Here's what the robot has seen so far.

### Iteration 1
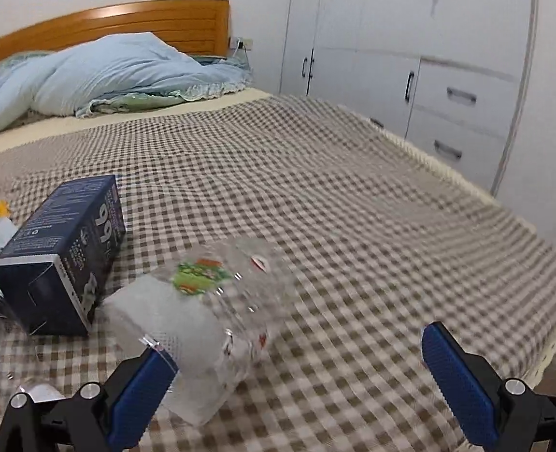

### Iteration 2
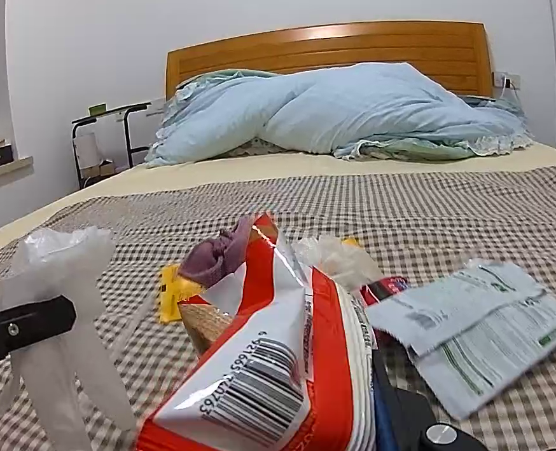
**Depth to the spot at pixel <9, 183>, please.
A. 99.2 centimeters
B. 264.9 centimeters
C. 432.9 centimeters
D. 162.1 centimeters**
D

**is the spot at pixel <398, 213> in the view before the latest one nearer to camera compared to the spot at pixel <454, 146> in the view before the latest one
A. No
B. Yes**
B

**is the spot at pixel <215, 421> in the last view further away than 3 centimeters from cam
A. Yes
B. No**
A

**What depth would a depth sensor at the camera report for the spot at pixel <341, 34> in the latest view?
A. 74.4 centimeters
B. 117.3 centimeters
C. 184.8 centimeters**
C

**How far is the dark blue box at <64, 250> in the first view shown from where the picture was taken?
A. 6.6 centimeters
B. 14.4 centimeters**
B

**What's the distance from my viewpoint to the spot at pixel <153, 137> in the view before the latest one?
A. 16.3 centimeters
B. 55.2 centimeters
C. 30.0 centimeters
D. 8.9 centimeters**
B

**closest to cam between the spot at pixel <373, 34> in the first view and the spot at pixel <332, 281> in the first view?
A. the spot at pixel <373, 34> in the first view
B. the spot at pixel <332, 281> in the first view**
B

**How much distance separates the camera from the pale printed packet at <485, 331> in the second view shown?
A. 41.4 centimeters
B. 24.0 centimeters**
B

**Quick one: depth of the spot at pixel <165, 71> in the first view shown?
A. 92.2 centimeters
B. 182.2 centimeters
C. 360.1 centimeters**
A

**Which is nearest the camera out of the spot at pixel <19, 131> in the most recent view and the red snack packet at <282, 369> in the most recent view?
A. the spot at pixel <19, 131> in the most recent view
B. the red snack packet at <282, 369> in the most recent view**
B

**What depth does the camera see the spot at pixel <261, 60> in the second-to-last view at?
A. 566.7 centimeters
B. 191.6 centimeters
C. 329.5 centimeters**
B

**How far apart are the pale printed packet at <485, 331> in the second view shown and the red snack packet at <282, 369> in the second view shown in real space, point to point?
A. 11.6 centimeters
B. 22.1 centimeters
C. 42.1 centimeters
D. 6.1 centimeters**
B

